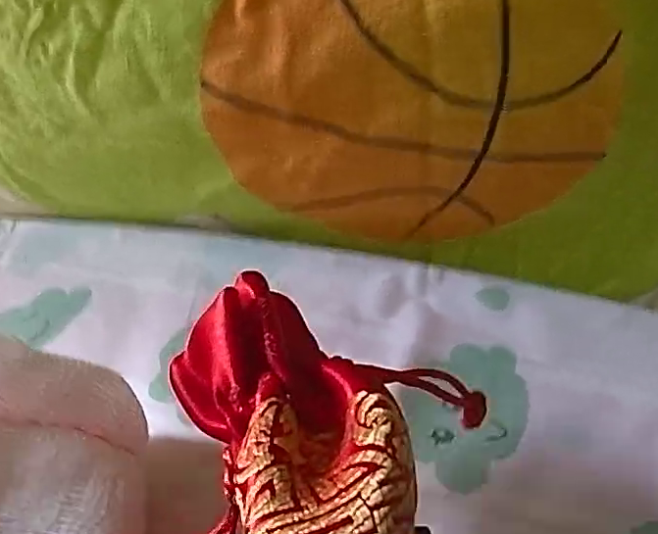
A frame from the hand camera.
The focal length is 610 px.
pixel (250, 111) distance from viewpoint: 218 millimeters
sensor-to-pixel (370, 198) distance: 239 millimeters
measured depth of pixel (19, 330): 243 millimeters
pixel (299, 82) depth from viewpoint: 204 millimeters
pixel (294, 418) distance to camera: 111 millimeters
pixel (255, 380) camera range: 124 millimeters
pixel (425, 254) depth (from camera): 255 millimeters
